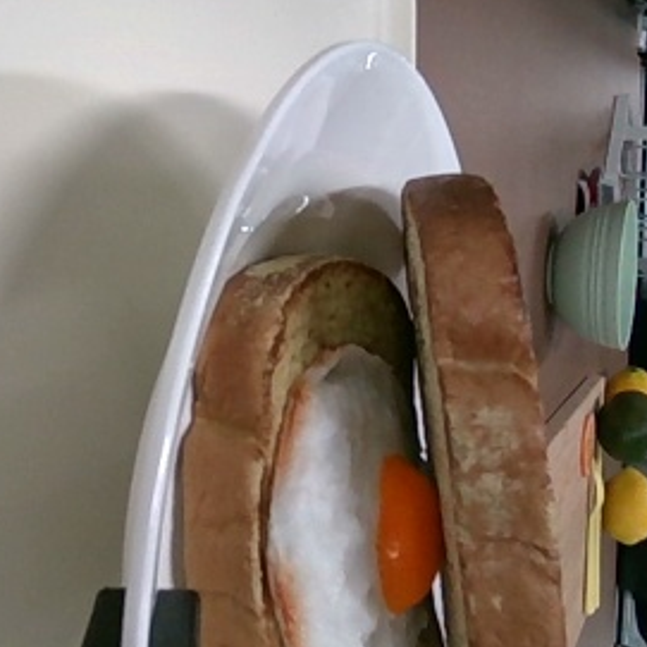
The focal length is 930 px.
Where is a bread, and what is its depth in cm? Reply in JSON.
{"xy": [485, 416], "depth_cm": 17.6}
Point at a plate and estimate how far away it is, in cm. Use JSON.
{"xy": [356, 127], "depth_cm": 22.7}
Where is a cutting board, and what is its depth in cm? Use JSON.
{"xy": [564, 428], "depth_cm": 74.5}
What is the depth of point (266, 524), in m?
0.178
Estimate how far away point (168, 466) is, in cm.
14.7
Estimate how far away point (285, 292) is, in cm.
19.5
